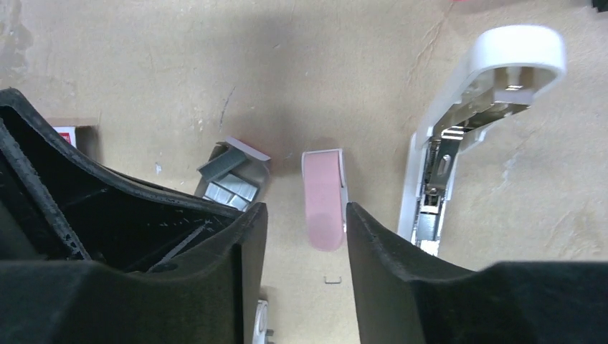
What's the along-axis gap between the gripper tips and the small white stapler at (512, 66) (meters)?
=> 0.008 meters
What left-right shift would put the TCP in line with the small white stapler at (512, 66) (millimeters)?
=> 67 millimeters right
